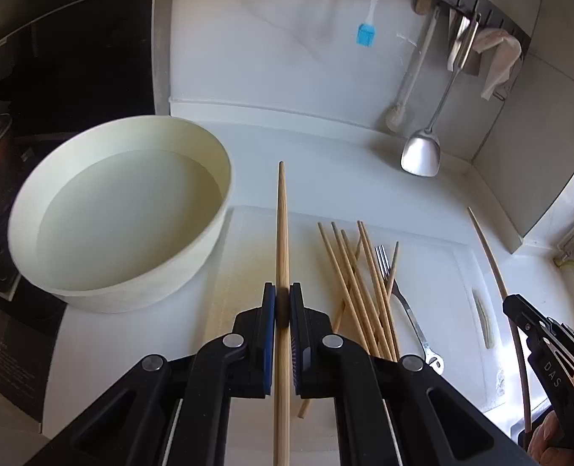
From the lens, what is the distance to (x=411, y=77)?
1.340ft

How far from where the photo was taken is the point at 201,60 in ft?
1.30

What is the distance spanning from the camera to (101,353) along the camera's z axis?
0.622 ft

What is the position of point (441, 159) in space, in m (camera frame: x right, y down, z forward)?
(0.391, -0.181, 0.553)

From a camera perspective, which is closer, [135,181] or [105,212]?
[105,212]

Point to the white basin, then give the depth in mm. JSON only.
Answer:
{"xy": [121, 218], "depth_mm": 269}

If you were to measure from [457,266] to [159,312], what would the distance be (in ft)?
1.34

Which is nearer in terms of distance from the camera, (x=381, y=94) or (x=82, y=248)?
(x=82, y=248)

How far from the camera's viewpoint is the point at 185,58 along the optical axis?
38.6cm

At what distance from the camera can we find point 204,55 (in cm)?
38.8

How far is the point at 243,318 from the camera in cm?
9.4

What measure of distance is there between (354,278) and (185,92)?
0.47 m

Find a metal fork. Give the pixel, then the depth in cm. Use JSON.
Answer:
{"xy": [398, 298], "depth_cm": 28.1}

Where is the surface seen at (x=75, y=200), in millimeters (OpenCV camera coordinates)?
(-290, -42, 268)

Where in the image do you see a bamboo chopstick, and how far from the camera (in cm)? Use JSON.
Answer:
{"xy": [282, 230], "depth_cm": 16.0}

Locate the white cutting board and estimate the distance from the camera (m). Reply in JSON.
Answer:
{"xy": [443, 264], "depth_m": 0.334}

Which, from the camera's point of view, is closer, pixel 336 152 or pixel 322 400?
pixel 322 400

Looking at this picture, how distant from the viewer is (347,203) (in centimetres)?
38.9

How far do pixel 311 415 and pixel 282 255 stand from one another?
0.16 meters

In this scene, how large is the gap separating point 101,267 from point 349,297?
0.879 ft

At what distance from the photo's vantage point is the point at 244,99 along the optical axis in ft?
1.52
